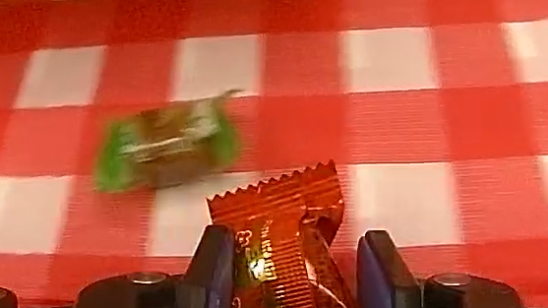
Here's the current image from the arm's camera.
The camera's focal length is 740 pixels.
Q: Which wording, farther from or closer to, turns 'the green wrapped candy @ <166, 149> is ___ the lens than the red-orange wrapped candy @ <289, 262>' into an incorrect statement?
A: Closer to.
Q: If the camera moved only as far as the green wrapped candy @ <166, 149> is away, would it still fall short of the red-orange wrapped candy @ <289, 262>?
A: No.
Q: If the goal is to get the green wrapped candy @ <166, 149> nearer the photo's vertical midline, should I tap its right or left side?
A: Left.
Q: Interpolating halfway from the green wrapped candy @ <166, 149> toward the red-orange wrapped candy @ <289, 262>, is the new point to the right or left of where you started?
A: Right.
